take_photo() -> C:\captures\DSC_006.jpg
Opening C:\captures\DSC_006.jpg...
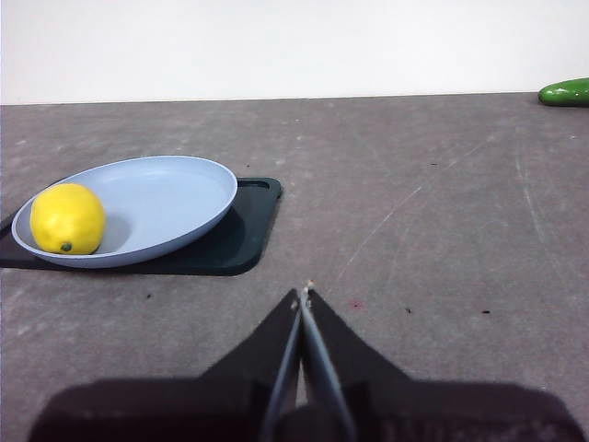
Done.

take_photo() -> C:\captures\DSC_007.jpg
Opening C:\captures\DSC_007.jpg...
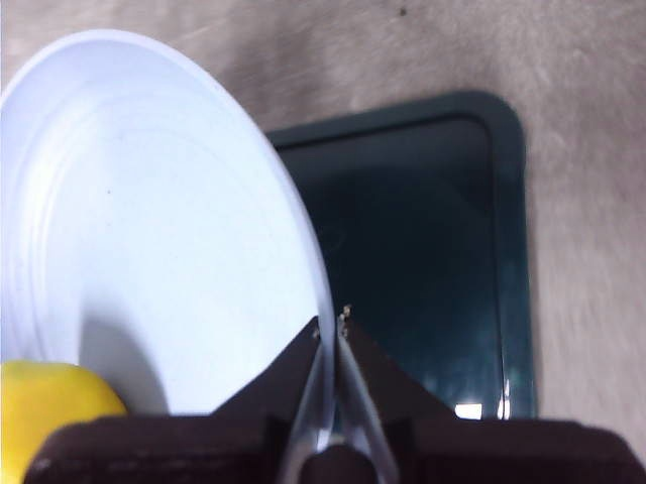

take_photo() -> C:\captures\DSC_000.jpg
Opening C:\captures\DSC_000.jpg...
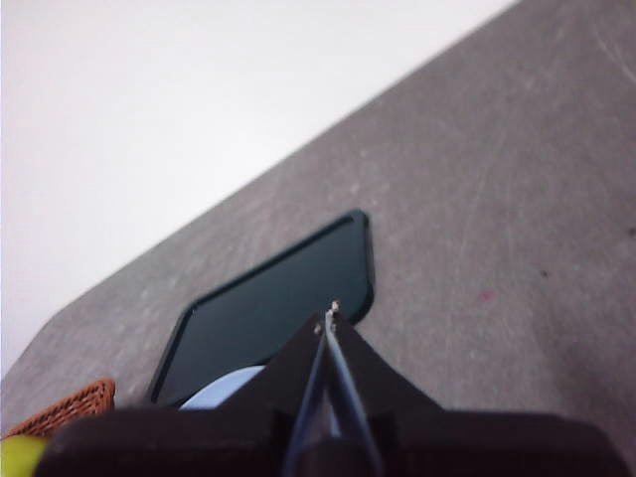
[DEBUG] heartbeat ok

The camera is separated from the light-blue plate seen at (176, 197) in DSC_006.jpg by 43.7 centimetres.
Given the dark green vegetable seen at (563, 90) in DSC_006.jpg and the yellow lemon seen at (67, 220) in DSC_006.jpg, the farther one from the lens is the dark green vegetable.
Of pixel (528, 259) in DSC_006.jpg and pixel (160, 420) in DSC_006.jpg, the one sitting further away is pixel (528, 259) in DSC_006.jpg.
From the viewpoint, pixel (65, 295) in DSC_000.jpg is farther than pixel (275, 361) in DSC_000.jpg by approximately 91.7 centimetres.
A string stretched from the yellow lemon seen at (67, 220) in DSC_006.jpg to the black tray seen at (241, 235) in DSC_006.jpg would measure 13.9 centimetres.
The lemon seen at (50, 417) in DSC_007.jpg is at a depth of 18.9 centimetres.
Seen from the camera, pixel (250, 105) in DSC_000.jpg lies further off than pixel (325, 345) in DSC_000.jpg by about 66.2 centimetres.
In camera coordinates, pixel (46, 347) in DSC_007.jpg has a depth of 23.2 centimetres.
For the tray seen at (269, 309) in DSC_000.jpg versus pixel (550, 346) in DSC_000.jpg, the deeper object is the tray seen at (269, 309) in DSC_000.jpg.
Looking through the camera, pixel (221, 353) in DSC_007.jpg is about 17.8 centimetres away.
